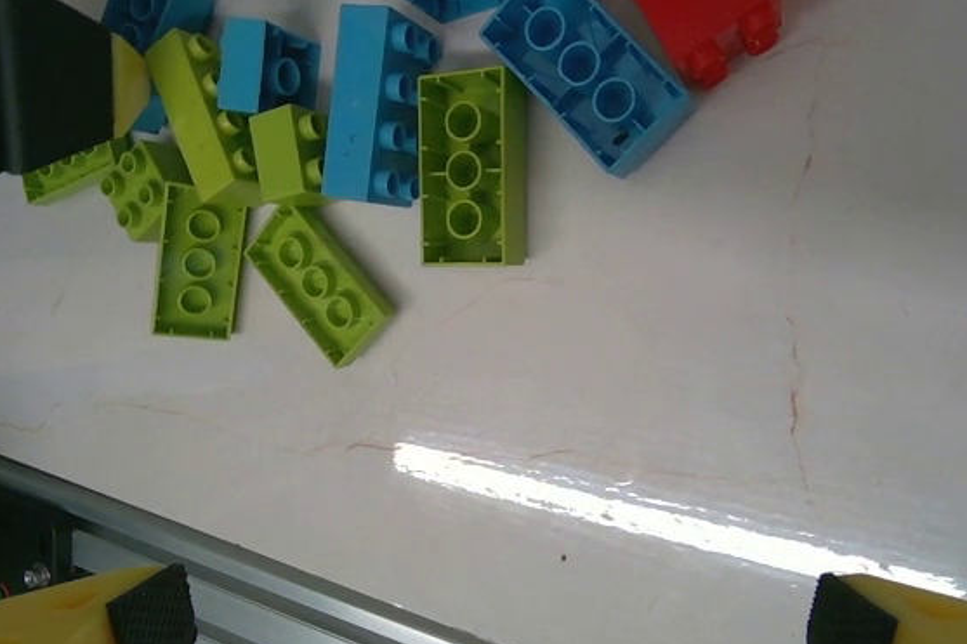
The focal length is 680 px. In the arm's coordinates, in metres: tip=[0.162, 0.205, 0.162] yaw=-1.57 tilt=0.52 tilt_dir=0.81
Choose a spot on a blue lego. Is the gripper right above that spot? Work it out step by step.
Blue lego: at (620, 103)
Where the gripper would land: (669, 409)
Error right in the image ≈ -0.015 m
Error up in the image ≈ 0.098 m
Image right, in the arm's axes = (cos(yaw), sin(yaw)) = (cos(-1.57), sin(-1.57)) = (0.001, -1.000)
Image up, in the arm's axes = (-sin(yaw), cos(yaw)) = (1.000, 0.001)
Move = error right * image right + error up * image up = -0.015 * (0.001, -1.000) + 0.098 * (1.000, 0.001) = (0.098, 0.015) m
Goal = tip + move = (0.162, 0.205) + (0.098, 0.015) = (0.260, 0.220) m
Length of the move = sqrt(0.098^2 + 0.015^2) = 0.099 m
Lined up (within 0.02 m)? 0.099 >= 0.02, so no
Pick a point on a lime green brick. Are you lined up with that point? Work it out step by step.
Lime green brick: at (184, 63)
Where the gripper would land: (669, 409)
Error right in the image ≈ -0.177 m
Error up in the image ≈ 0.125 m
Image right, in the arm's axes = (cos(yaw), sin(yaw)) = (cos(-1.57), sin(-1.57)) = (0.001, -1.000)
Image up, in the arm's axes = (-sin(yaw), cos(yaw)) = (1.000, 0.001)
Move = error right * image right + error up * image up = -0.177 * (0.001, -1.000) + 0.125 * (1.000, 0.001) = (0.125, 0.177) m
Goal = tip + move = (0.162, 0.205) + (0.125, 0.177) = (0.287, 0.382) m
Length of the move = sqrt(0.125^2 + 0.177^2) = 0.217 m
Lined up (within 0.02 m)? 0.217 >= 0.02, so no
